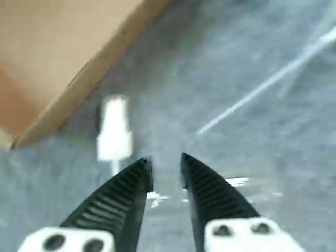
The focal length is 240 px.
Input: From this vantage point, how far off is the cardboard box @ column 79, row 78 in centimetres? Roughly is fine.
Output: Maybe 14 cm.
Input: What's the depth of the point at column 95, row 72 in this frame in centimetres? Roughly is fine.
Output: Approximately 15 cm.
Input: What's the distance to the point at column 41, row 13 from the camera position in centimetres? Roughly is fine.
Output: The point at column 41, row 13 sits about 17 cm away.
